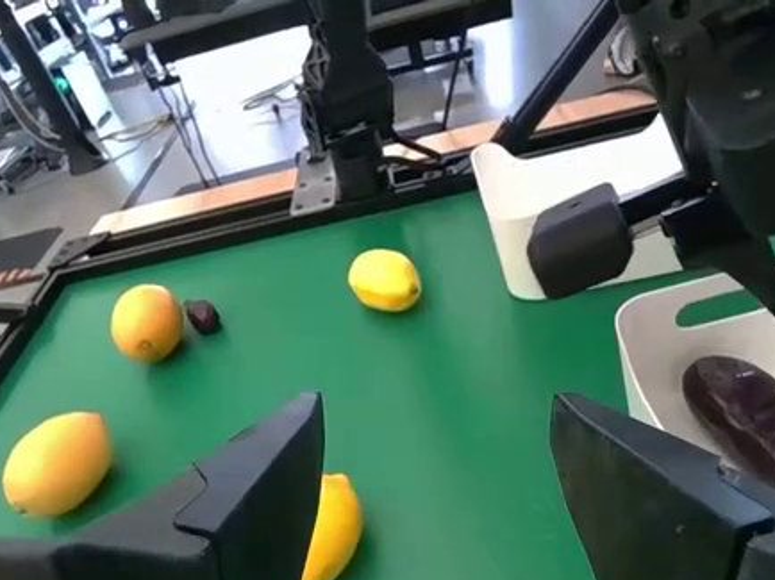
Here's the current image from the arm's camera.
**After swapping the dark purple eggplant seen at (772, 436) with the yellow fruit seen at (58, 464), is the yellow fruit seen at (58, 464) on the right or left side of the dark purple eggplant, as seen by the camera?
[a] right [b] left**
[a] right

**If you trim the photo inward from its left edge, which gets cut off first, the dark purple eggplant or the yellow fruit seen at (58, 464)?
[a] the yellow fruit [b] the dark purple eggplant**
[a] the yellow fruit

